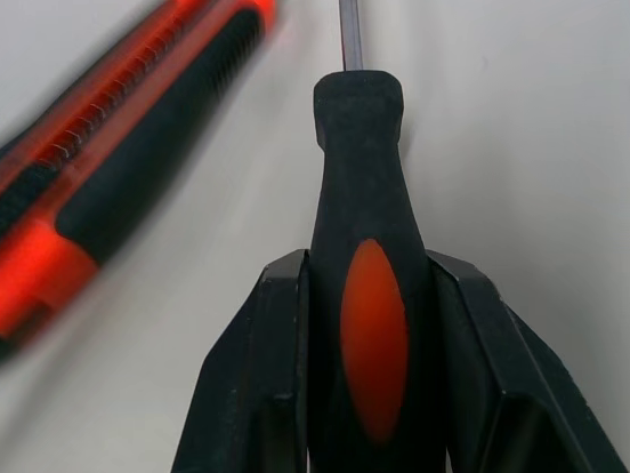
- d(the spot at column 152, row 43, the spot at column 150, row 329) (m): 0.08
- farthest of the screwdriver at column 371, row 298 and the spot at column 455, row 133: spot at column 455, row 133
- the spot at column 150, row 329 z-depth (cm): 10
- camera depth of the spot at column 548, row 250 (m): 0.11
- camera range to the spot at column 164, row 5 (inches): 6
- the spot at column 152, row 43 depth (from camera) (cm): 13
